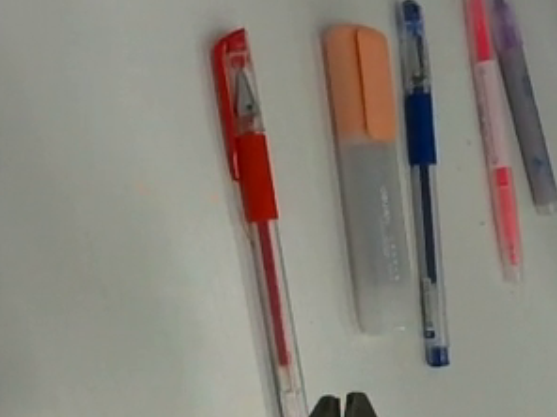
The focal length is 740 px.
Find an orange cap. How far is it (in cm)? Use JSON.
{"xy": [358, 70], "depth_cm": 27.3}
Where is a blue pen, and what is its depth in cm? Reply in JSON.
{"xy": [416, 70], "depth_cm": 30.6}
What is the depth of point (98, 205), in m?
0.223
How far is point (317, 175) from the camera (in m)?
0.277
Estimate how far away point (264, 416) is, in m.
0.258
